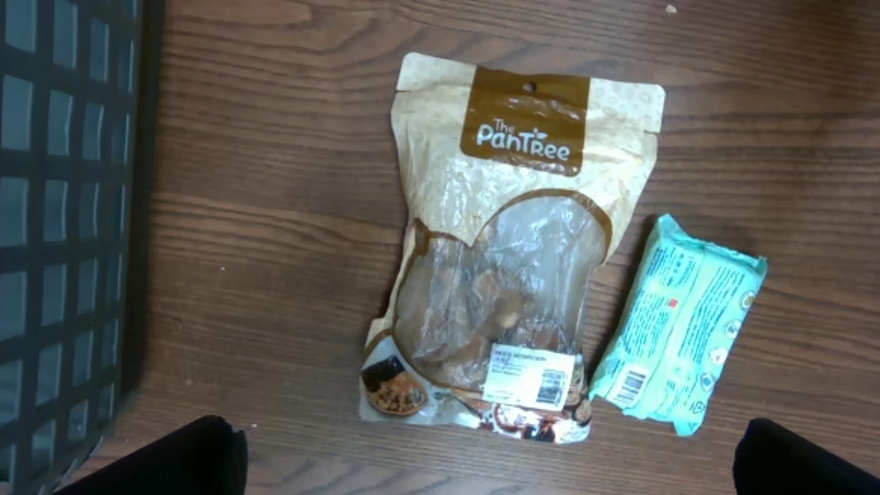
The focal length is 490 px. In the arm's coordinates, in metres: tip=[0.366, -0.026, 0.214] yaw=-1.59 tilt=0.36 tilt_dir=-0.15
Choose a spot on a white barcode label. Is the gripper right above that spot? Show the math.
White barcode label: at (527, 378)
Where the gripper would land: (459, 298)
Error right in the picture ≈ 0.040 m
Error up in the picture ≈ -0.047 m
Picture right, in the arm's axes = (cos(yaw), sin(yaw)) = (cos(-1.59), sin(-1.59)) = (-0.019, -1.000)
Picture up, in the arm's axes = (-sin(yaw), cos(yaw)) = (1.000, -0.019)
Move = error right × picture right + error up × picture up = 0.040 × (-0.019, -1.000) + (-0.047) × (1.000, -0.019) = (-0.048, -0.039) m
Goal = tip + move = (0.366, -0.026) + (-0.048, -0.039) = (0.318, -0.065) m
Distance to move = √((-0.048)² + (-0.039)²) = 0.062 m
Lined up (within 0.02 m)? 0.062 ≥ 0.02, so no
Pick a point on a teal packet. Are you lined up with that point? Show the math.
Teal packet: at (699, 279)
Where the gripper would land: (459, 298)
Error right in the picture ≈ 0.143 m
Error up in the picture ≈ 0.011 m
Picture right, in the arm's axes = (cos(yaw), sin(yaw)) = (cos(-1.59), sin(-1.59)) = (-0.019, -1.000)
Picture up, in the arm's axes = (-sin(yaw), cos(yaw)) = (1.000, -0.019)
Move = error right × picture right + error up × picture up = 0.143 × (-0.019, -1.000) + 0.011 × (1.000, -0.019) = (0.008, -0.143) m
Goal = tip + move = (0.366, -0.026) + (0.008, -0.143) = (0.374, -0.169) m
Distance to move = √(0.008² + (-0.143)²) = 0.143 m
Lined up (within 0.02 m)? 0.143 ≥ 0.02, so no
